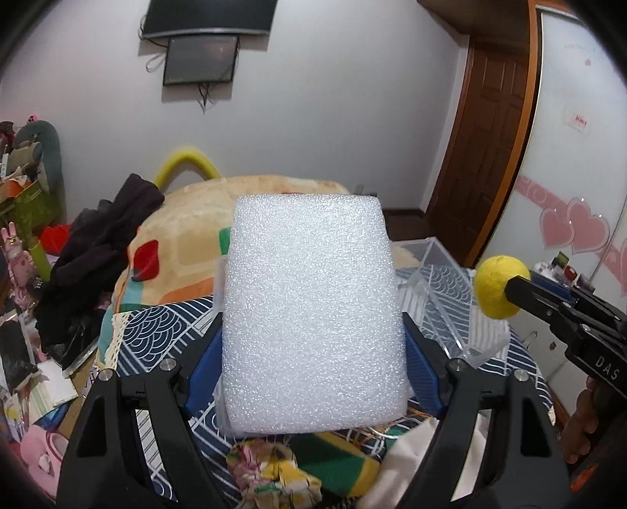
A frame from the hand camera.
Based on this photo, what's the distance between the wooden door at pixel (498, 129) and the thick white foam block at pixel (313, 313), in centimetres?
218.0 centimetres

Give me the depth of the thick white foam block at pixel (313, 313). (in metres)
0.096 metres

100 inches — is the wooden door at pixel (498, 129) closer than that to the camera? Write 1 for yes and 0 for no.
1

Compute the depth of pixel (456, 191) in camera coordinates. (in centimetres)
187.8 centimetres

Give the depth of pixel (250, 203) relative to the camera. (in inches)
4.7 inches

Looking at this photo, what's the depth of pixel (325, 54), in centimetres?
112.8 centimetres

